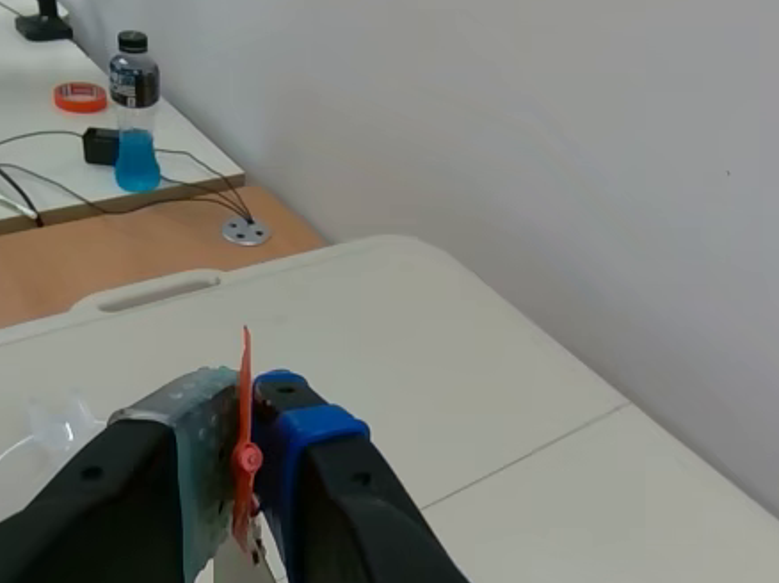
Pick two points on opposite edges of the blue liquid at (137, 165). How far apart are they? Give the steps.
Physical size ≈ 9.1 cm
Edge pixels: (137, 130), (137, 191)
Size in the image = 191 − 130 = 61 px
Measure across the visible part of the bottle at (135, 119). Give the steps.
Physical size ≈ 22.8 cm
Edge pixels: (135, 31), (135, 191)
Size in the image = 191 − 31 = 160 px
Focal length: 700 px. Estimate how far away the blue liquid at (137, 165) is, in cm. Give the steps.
Depth = focal length × physical size / size in the image = 700 × 9.1 / 61 = 104.4 cm
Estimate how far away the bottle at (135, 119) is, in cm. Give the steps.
Depth = focal length × physical size / size in the image = 700 × 22.8 / 160 = 99.8 cm
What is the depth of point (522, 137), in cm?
71.2
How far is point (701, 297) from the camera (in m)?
0.608
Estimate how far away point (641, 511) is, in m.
0.462
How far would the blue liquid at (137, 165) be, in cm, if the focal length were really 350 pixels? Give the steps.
Depth = focal length × physical size / size in the image = 350 × 9.1 / 61 = 52.2 cm
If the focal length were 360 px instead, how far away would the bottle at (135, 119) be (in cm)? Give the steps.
Depth = focal length × physical size / size in the image = 360 × 22.8 / 160 = 51.3 cm
